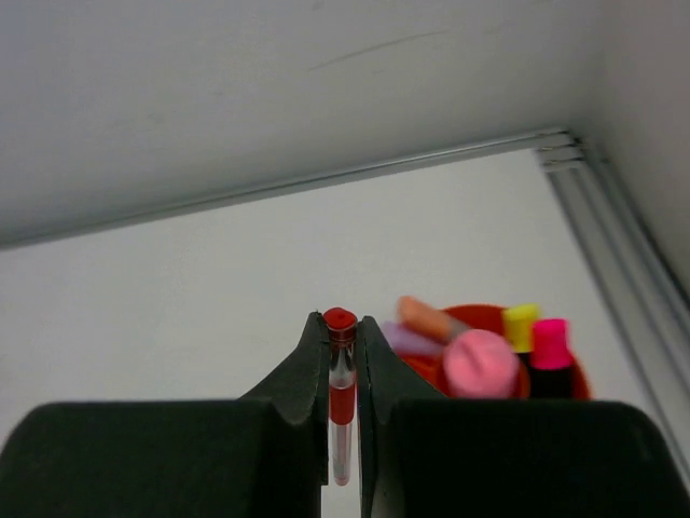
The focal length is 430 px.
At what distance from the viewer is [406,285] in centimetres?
48.5

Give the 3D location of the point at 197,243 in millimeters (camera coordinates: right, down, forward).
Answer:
(-224, -30, 612)

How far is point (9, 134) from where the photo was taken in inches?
24.38

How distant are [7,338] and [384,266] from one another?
0.538 m

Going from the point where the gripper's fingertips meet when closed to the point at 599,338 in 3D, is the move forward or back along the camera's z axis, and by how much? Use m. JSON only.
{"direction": "forward", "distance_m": 0.250}

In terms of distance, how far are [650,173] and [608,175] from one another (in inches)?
2.97

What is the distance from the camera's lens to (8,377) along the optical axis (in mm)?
543

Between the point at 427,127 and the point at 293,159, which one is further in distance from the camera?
the point at 293,159

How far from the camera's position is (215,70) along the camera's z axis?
1.817 ft

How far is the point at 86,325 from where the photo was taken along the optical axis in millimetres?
566

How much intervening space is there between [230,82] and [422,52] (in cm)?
25.6

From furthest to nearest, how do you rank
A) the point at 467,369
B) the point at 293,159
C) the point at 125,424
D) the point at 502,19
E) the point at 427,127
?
the point at 293,159 > the point at 427,127 > the point at 502,19 > the point at 467,369 > the point at 125,424

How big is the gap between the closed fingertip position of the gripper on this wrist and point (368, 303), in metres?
0.335

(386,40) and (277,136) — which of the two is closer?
(386,40)

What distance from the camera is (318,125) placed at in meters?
0.618

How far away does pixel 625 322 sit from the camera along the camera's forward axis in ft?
1.338

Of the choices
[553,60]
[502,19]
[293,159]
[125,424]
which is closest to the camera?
[125,424]

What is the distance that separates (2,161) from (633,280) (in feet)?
2.898

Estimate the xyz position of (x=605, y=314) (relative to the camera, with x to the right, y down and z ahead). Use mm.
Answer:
(247, 49, 412)

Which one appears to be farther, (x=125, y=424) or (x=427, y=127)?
(x=427, y=127)

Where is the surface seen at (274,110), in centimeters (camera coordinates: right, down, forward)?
(-11.1, -21.8, 60.0)

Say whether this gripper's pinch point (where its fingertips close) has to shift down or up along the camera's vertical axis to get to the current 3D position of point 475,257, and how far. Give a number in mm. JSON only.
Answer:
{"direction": "up", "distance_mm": 29}

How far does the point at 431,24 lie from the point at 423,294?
328 mm

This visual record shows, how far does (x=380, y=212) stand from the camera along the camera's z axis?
1.850 feet

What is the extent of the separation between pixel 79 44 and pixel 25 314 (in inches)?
15.03

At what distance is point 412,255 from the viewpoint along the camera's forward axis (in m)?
0.509

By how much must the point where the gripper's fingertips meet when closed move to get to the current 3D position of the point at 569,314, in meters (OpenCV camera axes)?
(0.218, 0.028, 0.270)
